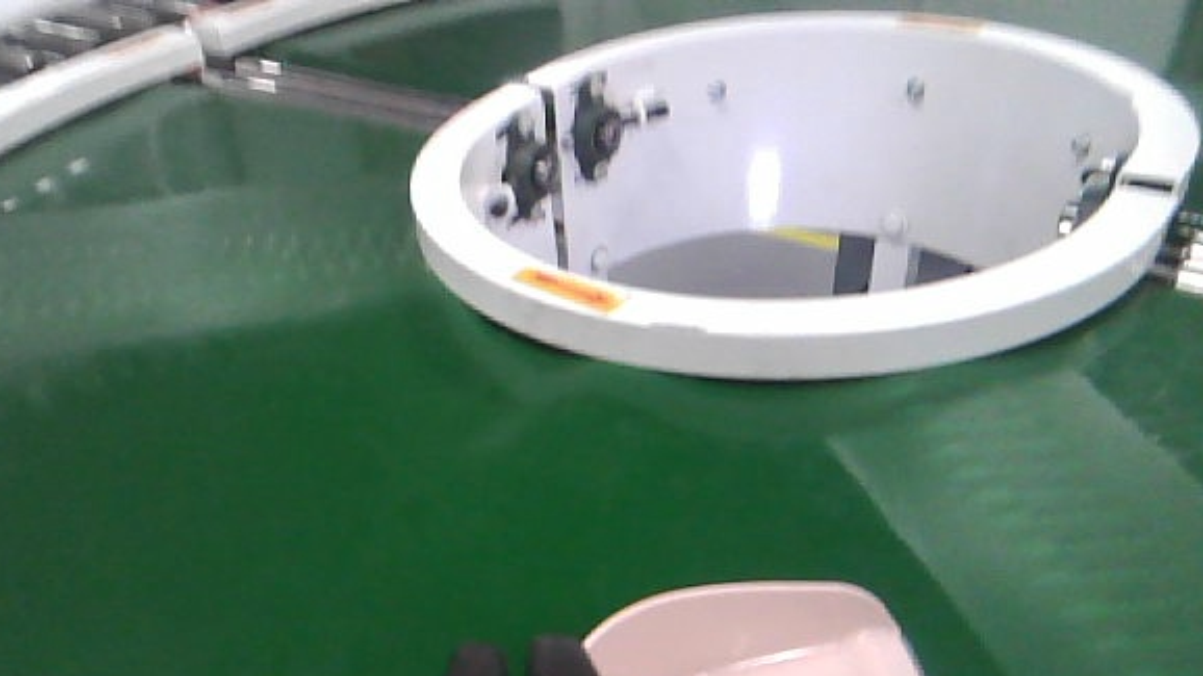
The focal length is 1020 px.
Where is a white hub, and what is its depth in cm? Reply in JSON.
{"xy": [750, 335], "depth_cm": 59.5}
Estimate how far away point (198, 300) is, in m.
0.771
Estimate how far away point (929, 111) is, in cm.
102.6
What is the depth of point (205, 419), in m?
0.644
